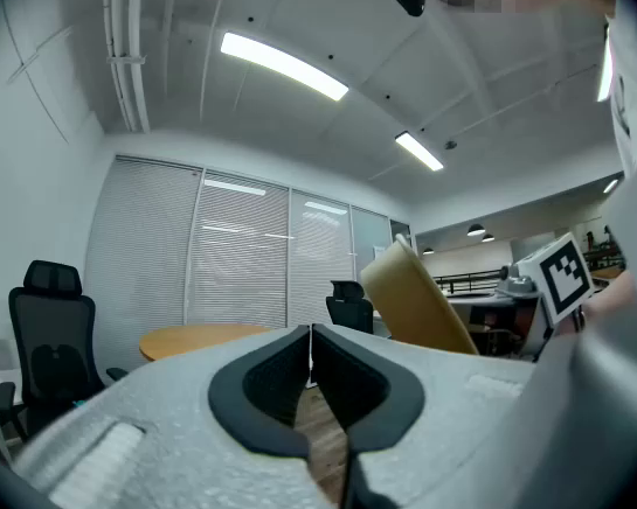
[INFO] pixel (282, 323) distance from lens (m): 1.95
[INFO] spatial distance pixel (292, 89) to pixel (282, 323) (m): 3.06
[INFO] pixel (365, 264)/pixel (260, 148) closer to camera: pixel (260, 148)
